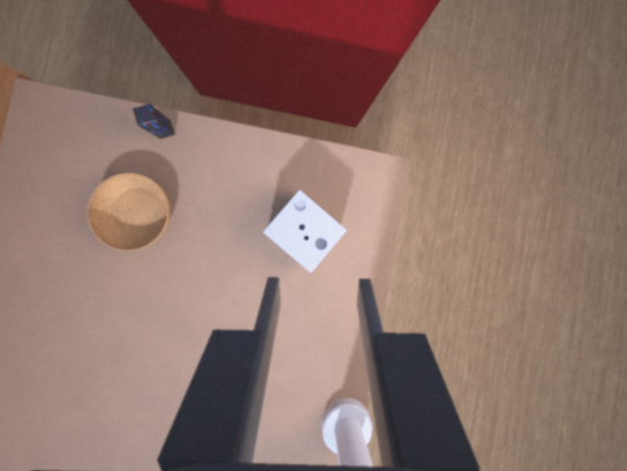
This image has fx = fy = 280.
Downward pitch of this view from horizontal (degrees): 85
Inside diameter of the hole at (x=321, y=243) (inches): 0.8
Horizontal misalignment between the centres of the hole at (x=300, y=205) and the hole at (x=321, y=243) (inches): 2.8
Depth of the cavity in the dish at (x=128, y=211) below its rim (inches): 1.1
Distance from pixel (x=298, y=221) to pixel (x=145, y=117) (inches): 11.3
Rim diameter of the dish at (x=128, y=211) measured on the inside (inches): 5.0
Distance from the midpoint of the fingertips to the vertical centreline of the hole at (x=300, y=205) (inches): 2.1
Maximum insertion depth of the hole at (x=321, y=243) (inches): 0.5
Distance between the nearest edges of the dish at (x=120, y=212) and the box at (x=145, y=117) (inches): 2.8
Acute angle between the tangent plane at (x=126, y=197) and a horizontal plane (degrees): 1
